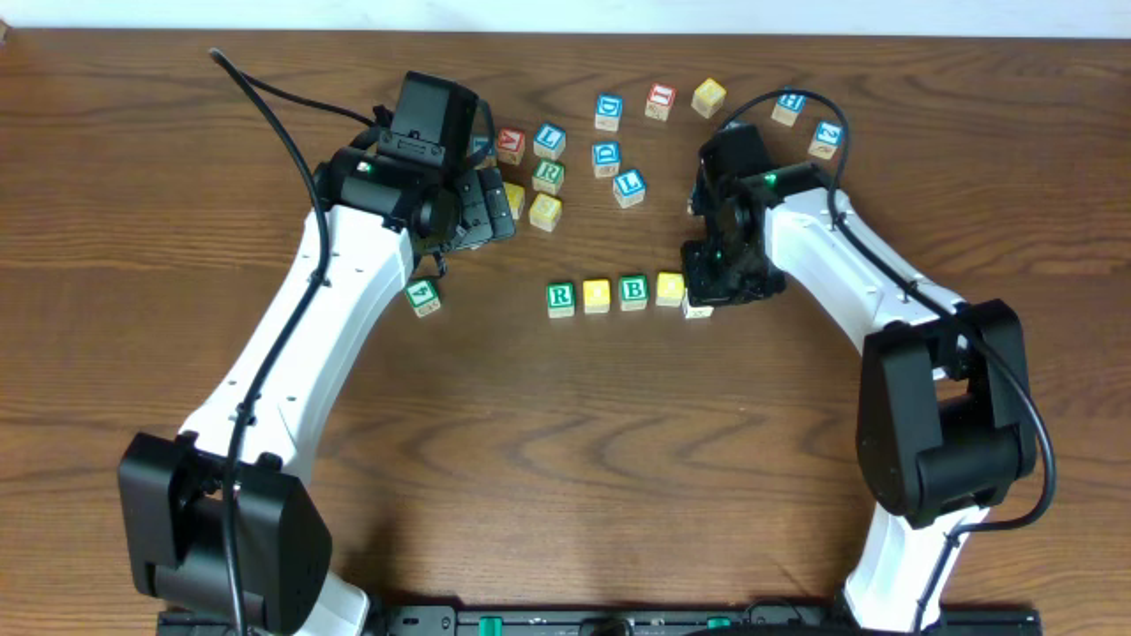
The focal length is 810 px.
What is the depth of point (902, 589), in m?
0.606
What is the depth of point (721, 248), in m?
0.787
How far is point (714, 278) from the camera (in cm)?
82.6
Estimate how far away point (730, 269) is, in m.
0.786
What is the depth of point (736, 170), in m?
0.730
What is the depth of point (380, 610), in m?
0.717
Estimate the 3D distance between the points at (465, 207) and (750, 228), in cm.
24.7
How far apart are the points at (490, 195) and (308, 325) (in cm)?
30.3
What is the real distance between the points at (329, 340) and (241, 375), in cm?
5.1
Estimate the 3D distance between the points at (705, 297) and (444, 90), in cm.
36.1
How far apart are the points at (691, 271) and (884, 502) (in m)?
0.351
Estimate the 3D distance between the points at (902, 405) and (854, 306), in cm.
8.9
